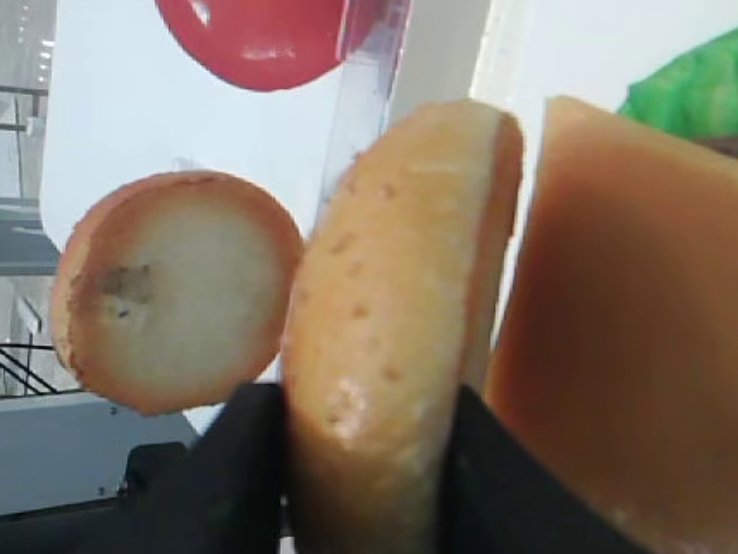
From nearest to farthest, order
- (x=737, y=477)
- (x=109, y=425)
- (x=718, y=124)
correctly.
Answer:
(x=737, y=477) < (x=718, y=124) < (x=109, y=425)

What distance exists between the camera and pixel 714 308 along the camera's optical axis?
13.8 cm

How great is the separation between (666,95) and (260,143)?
234 mm

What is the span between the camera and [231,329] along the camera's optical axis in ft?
1.03

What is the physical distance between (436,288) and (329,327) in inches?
0.58

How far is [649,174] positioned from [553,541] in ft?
0.29

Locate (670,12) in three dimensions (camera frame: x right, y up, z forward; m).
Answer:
(0.073, 0.064, 0.206)

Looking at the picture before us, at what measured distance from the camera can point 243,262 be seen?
0.31 metres

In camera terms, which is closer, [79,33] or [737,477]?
[737,477]

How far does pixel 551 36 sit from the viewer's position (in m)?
0.24

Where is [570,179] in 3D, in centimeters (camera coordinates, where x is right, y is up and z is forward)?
(3.9, 1.9, 16.2)

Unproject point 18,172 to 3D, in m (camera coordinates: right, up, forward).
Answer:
(-1.461, 0.434, 3.486)

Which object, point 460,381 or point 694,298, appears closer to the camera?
point 460,381

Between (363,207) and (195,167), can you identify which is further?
(195,167)

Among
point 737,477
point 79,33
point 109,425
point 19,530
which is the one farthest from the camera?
point 109,425

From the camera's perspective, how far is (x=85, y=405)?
894mm

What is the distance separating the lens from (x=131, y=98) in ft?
1.66

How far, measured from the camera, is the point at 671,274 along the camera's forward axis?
0.14 metres

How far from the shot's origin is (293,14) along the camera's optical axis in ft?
0.88

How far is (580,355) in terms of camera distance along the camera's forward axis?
161 mm

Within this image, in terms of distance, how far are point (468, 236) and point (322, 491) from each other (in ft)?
0.12
